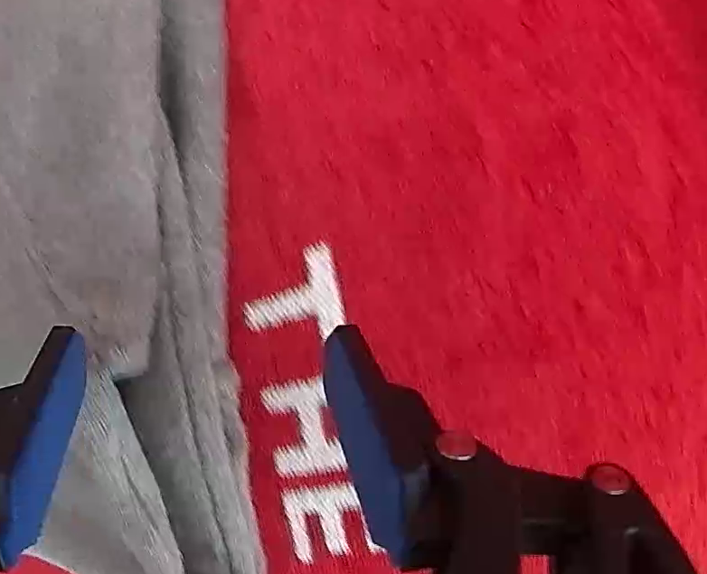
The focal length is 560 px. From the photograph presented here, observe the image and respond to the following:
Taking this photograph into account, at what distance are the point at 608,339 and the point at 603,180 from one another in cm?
4.3

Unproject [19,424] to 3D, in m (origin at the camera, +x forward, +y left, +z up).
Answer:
(0.078, 0.053, -0.025)

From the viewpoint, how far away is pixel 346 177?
164 mm

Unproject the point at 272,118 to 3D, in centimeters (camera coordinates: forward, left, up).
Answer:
(17.0, 2.5, 5.4)

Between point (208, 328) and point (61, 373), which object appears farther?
point (208, 328)

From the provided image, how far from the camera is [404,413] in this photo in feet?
0.32

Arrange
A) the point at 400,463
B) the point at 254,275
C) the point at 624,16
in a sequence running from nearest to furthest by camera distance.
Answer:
the point at 400,463
the point at 624,16
the point at 254,275

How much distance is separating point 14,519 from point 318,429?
114 mm

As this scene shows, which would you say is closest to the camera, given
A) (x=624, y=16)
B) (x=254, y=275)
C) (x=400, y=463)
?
(x=400, y=463)

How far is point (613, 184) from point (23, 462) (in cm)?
15.3

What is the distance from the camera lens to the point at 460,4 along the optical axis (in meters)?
0.15

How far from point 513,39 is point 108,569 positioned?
21.3 cm

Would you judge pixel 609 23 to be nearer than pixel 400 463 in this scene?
No

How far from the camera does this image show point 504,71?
0.15 metres

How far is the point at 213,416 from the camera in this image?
0.518ft

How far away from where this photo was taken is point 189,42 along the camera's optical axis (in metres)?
0.16

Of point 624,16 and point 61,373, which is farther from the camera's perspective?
point 624,16

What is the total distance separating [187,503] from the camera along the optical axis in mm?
155

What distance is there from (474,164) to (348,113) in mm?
41

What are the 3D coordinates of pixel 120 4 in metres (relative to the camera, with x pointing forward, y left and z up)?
(0.139, 0.067, 0.085)

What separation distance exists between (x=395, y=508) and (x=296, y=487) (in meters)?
0.10

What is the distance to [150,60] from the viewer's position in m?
0.14

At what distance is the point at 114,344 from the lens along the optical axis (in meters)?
0.14
